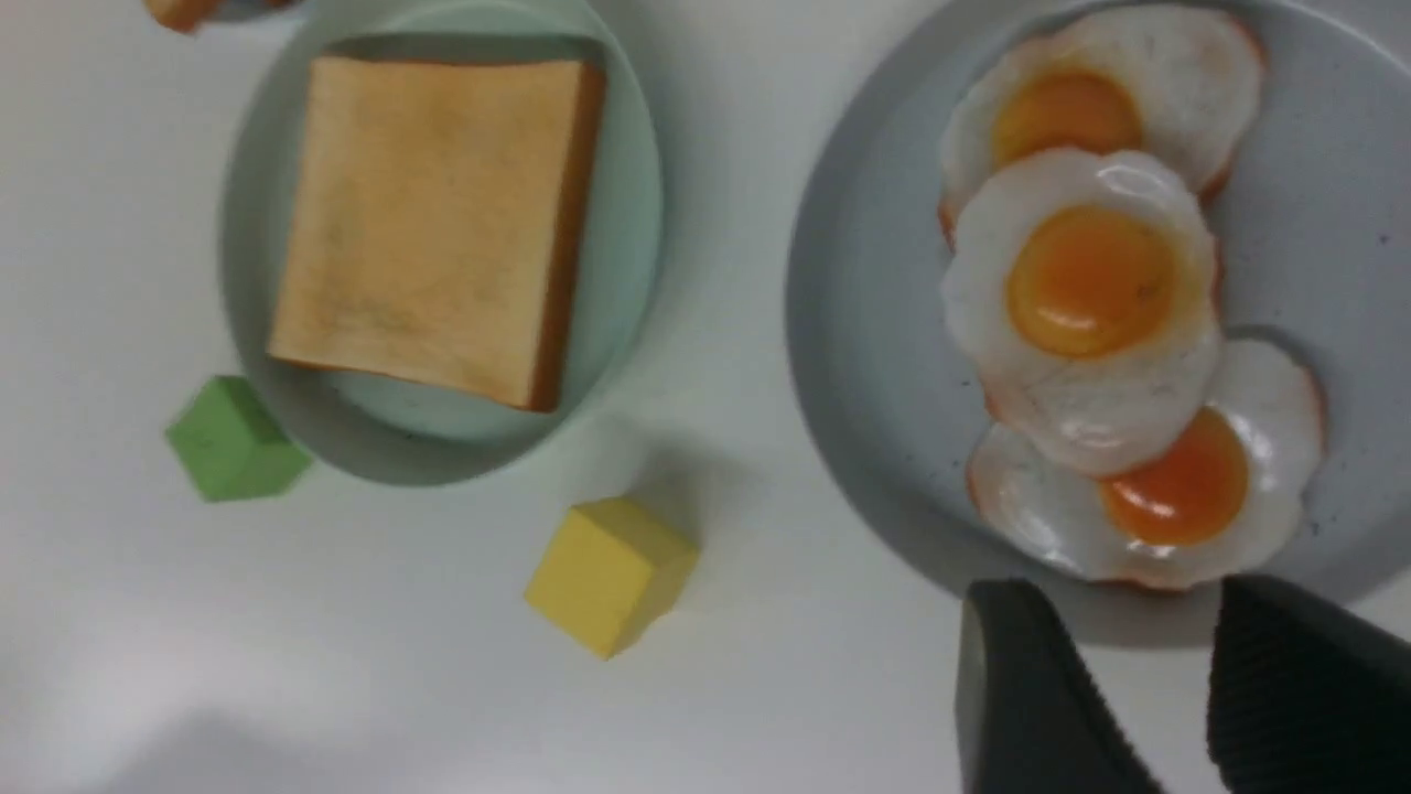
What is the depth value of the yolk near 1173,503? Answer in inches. About 10.4 in.
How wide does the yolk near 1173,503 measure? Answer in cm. About 2.4 cm.
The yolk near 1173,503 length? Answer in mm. About 36 mm.
